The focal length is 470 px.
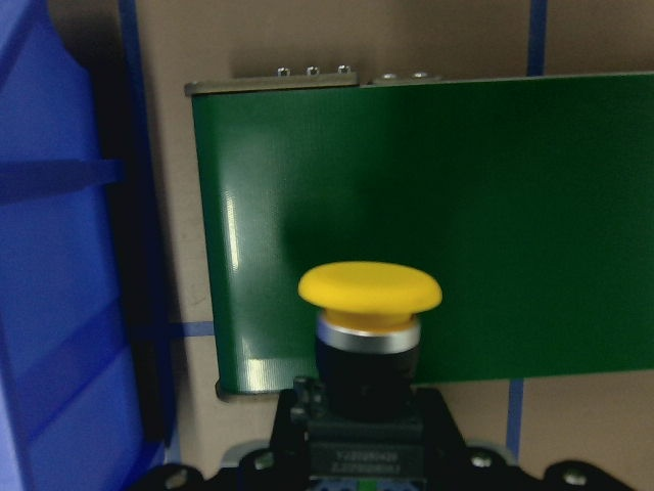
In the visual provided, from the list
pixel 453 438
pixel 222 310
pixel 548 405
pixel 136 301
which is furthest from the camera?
pixel 548 405

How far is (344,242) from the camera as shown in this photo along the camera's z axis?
0.234 metres

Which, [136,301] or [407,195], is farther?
[136,301]

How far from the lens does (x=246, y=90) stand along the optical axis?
21.7 cm

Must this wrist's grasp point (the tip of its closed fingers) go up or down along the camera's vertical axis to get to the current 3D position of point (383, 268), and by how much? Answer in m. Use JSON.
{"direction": "up", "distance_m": 0.050}

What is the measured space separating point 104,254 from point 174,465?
0.672ft

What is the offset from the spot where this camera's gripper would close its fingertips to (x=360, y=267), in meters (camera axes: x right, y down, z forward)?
(-0.002, -0.050, 0.008)

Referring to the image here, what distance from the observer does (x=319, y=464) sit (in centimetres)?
11.1

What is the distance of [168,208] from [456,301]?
18.3cm

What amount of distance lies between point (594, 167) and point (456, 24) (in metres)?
0.117

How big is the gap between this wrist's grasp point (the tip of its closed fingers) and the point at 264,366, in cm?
9.7

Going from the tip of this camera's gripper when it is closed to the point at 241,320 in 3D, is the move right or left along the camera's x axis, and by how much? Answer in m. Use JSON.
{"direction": "left", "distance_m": 0.057}

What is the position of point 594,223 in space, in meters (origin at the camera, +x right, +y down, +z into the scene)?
(0.132, -0.012, 0.237)

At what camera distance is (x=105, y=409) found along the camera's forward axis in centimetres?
27.1

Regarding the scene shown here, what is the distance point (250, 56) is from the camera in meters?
0.279

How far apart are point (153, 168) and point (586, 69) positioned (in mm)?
269

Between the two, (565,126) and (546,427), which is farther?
(546,427)

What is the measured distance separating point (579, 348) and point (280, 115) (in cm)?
19.4

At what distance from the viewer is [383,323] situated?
0.463 feet

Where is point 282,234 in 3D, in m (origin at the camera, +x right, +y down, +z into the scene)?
(-0.023, -0.006, 0.233)

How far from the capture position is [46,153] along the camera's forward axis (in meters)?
0.217

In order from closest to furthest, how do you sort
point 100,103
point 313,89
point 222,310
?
1. point 313,89
2. point 222,310
3. point 100,103

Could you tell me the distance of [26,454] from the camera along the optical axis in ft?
0.621

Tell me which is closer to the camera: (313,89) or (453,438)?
(453,438)

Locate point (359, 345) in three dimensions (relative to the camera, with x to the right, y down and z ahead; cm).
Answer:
(0.8, 2.8, 13.6)

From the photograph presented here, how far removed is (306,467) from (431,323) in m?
0.145

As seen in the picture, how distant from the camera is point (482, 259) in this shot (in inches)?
9.41
